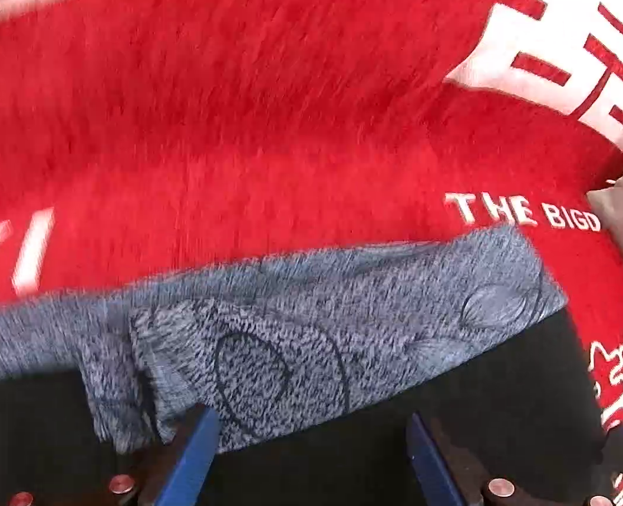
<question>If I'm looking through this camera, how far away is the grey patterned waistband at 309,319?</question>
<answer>Around 11.6 centimetres.</answer>
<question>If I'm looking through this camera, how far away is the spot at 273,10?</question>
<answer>Around 14.4 centimetres.</answer>
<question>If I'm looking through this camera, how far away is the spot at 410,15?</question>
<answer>Around 16.0 centimetres.</answer>
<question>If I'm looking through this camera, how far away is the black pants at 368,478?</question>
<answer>Around 10.1 centimetres.</answer>
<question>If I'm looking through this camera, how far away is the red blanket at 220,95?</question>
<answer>Around 18.0 centimetres.</answer>
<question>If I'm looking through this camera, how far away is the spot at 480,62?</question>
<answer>Around 19.5 centimetres.</answer>
